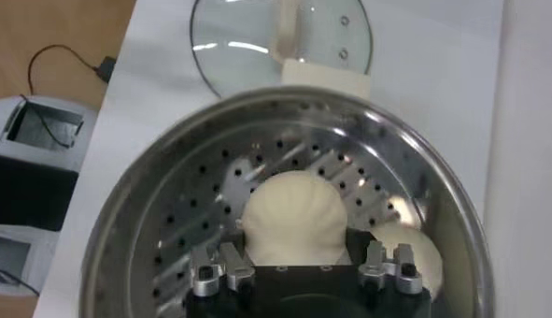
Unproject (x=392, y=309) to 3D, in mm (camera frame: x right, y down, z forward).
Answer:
(52, 66, 133)

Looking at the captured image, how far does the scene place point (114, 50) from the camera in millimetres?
1223

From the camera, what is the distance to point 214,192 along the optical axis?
11.35 inches

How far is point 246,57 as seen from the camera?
47.0 centimetres

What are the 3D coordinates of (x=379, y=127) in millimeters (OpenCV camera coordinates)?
(86, -26, 252)

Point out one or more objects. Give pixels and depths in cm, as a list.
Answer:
- perforated tray (182, 234): 27.8 cm
- baozi (291, 215): 22.0 cm

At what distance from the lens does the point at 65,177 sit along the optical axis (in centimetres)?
87.3

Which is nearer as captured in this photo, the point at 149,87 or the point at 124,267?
the point at 124,267

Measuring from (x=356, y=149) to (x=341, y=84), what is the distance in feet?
0.220

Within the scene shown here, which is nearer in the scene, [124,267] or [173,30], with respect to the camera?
[124,267]

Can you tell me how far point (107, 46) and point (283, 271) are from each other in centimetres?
135.2

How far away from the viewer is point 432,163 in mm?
244

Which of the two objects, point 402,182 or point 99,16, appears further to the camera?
point 99,16

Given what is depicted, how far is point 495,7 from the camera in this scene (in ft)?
1.722

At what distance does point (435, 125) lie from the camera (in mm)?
478

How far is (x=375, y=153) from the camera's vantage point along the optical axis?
294 mm

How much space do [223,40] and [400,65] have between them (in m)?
0.280

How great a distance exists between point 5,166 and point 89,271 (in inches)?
29.90
